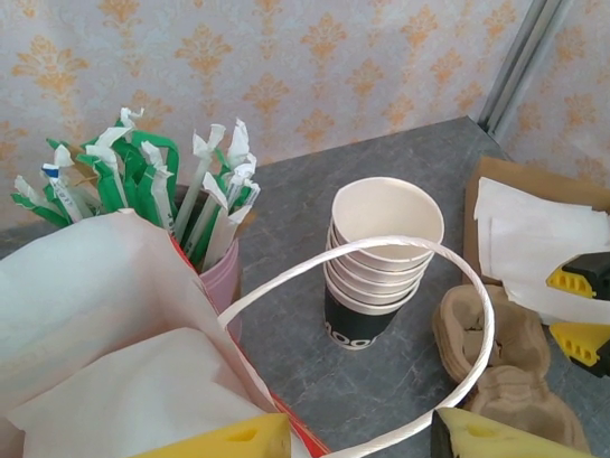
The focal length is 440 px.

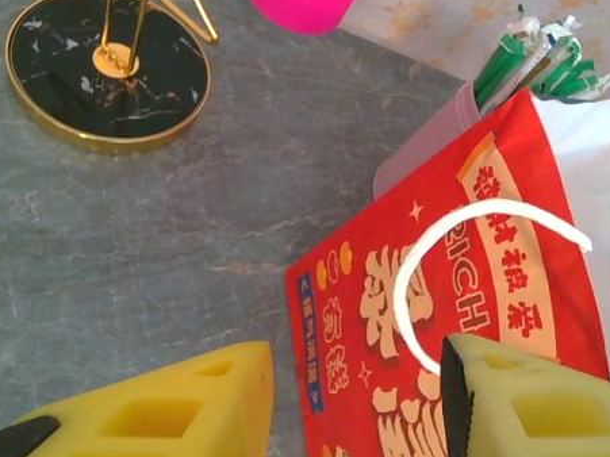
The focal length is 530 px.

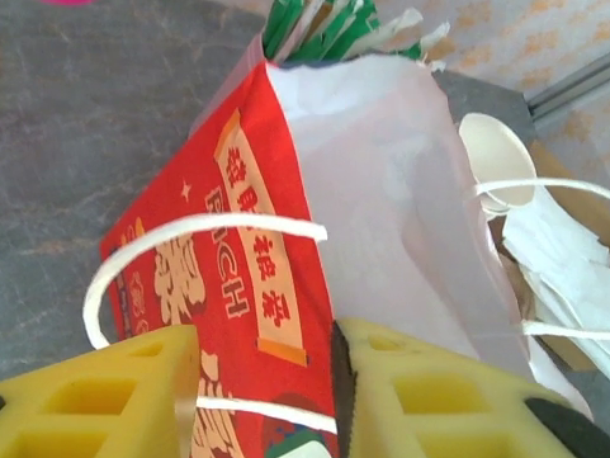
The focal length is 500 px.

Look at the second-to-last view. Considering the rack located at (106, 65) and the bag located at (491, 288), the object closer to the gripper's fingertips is the bag.
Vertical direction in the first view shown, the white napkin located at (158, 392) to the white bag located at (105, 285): up.
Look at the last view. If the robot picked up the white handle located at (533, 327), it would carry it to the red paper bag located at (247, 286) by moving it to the left in the frame.
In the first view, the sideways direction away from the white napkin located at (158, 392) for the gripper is right.
